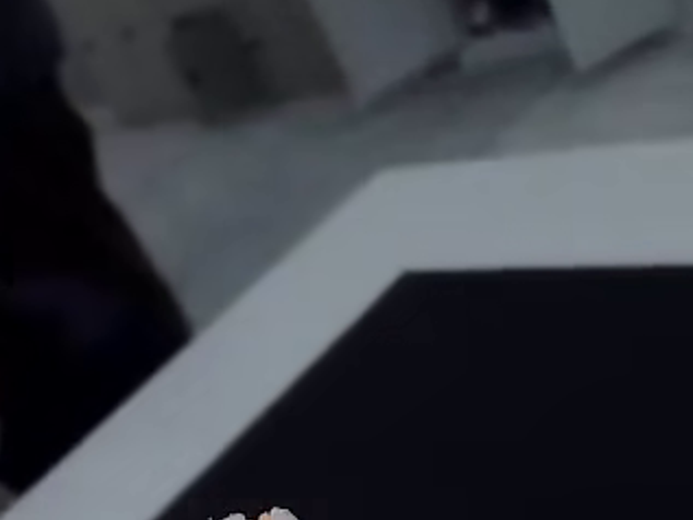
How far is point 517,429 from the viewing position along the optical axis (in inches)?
31.11

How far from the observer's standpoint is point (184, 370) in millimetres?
1129

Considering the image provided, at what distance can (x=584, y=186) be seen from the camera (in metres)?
1.125

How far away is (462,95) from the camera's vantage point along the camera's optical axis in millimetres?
4157

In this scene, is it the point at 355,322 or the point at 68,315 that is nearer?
the point at 355,322

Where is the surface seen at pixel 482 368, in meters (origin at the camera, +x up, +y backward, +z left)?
(-0.078, -0.879, -0.100)

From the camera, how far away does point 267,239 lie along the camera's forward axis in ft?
12.027

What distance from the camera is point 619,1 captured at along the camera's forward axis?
11.886 feet

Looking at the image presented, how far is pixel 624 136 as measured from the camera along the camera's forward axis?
10.629 feet

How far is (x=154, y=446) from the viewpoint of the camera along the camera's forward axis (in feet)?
3.317

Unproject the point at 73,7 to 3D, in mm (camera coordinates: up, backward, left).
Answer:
(1190, -5405, 1248)

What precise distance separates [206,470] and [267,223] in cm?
289.3

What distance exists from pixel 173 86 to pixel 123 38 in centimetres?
33.0

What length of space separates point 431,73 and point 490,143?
3.045 feet

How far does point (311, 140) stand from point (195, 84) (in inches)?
39.25

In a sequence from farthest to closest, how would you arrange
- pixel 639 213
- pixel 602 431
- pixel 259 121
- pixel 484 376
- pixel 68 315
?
pixel 259 121 → pixel 68 315 → pixel 639 213 → pixel 484 376 → pixel 602 431

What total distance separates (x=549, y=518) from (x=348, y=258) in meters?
0.550

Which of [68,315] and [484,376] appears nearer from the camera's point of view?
[484,376]

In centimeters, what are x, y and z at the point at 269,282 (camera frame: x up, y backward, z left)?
(-2.3, -123.1, 7.8)

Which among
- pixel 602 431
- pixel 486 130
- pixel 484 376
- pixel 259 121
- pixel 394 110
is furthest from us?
pixel 259 121

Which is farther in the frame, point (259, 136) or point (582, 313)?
point (259, 136)

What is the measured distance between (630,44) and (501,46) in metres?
0.776

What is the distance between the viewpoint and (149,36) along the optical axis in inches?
204.92
